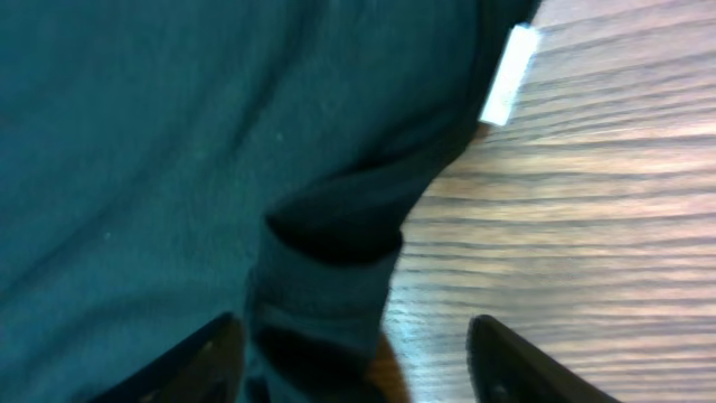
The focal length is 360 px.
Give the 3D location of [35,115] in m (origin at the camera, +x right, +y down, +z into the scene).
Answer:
(-0.137, -0.036, 0.154)

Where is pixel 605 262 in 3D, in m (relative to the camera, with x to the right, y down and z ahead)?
(0.092, 0.023, 0.132)

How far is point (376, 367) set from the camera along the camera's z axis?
0.504ft

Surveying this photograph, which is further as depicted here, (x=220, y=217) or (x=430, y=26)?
(x=220, y=217)

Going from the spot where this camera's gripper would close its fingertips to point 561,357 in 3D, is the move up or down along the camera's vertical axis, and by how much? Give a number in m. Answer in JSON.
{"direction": "down", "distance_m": 0.027}

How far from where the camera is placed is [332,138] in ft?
0.45

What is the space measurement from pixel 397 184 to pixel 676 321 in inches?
4.51

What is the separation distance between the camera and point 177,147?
5.86 inches

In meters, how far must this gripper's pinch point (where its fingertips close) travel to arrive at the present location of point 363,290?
0.05

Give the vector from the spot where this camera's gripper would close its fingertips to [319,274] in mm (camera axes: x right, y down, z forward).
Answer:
(-14, -5, 49)

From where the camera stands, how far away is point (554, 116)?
12.4cm

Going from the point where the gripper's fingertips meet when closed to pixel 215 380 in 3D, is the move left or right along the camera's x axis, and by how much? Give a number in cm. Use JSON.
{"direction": "left", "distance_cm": 3.0}

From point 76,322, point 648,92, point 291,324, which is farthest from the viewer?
point 76,322

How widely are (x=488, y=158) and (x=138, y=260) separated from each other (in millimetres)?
153

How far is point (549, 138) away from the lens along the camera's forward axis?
126 millimetres

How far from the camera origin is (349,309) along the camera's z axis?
148 mm

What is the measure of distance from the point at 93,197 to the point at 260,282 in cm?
8.5

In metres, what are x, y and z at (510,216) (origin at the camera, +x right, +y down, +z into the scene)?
(0.057, 0.006, 0.133)

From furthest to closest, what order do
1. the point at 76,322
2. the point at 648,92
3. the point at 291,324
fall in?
the point at 76,322, the point at 291,324, the point at 648,92

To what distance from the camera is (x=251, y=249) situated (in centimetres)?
15.3

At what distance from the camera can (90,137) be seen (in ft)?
0.51

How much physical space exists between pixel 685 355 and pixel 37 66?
10.93 inches

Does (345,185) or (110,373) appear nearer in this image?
(345,185)

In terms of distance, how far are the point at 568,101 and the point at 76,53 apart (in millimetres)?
188

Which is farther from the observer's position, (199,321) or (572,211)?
(199,321)

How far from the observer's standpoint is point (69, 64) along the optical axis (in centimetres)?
14.6

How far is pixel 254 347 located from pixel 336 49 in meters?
0.13
